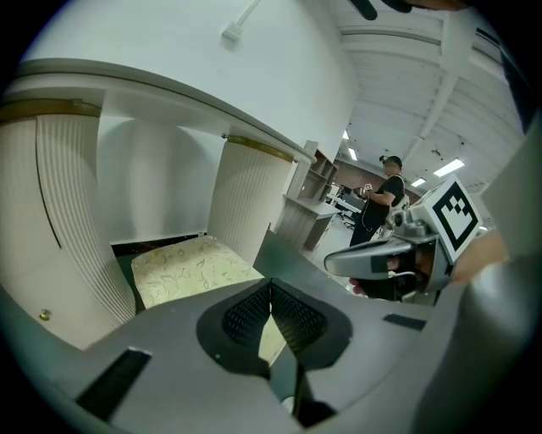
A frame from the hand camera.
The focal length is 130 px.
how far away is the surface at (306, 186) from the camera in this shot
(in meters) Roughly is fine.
1.57 meters.
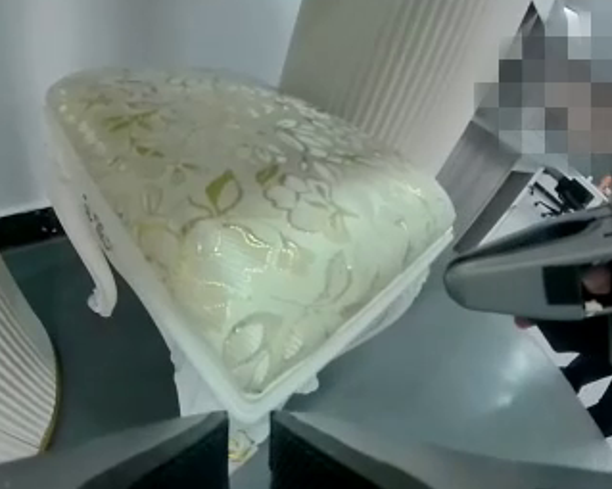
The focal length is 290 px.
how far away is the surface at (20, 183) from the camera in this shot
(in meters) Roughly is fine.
0.40 meters.
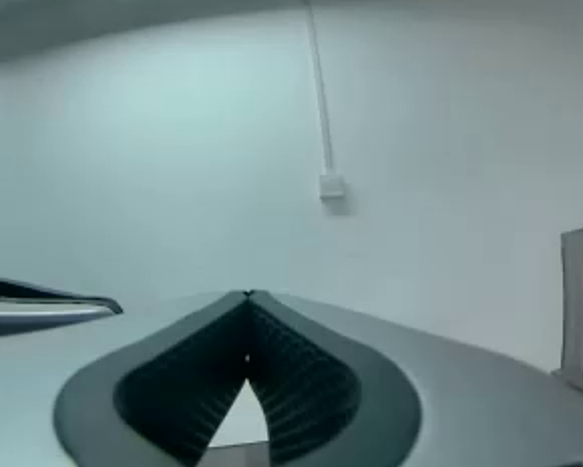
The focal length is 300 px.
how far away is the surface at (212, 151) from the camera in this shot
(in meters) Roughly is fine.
1.13 meters.
